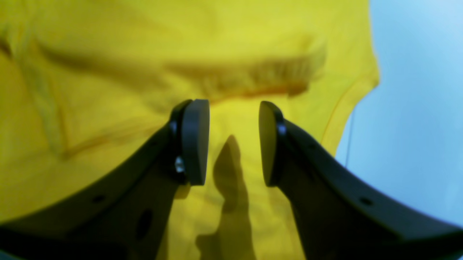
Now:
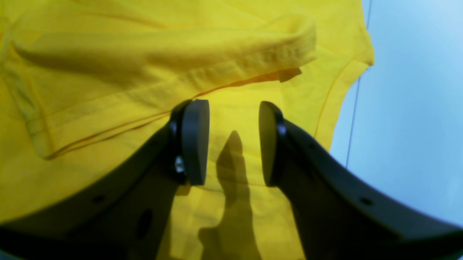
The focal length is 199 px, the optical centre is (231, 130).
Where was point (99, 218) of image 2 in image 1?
on the gripper
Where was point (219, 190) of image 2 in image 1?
[221, 195]
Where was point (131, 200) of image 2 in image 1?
on the gripper
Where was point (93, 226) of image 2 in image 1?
on the gripper
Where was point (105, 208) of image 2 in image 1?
on the gripper
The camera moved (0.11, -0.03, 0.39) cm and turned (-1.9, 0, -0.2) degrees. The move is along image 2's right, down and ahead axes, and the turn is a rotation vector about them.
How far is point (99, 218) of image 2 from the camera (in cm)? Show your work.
In image 1: it moves with the camera, so can't triangulate
Estimated depth ≈ 4.8 cm
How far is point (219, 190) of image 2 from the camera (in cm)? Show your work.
In image 1: (221, 195)
Lens distortion: small
Without the rotation = (221, 195) rotated by (1.9, 0, 0.2) degrees = (221, 188)
Disparity in x = 221 - 219 = 2 px, too small to triangulate
Estimated depth ≈ 15.1 cm
